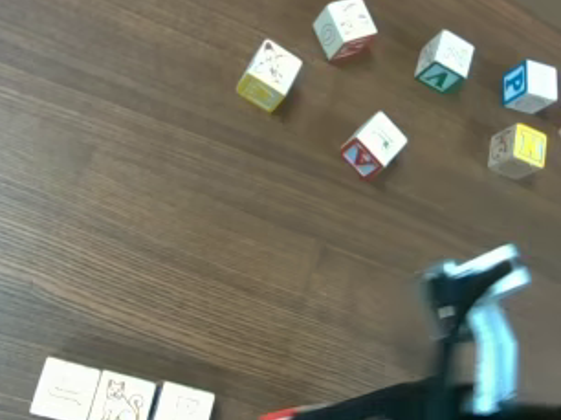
The span of the yellow cube @ column 517, row 143 from edge to edge is 0.04 metres.
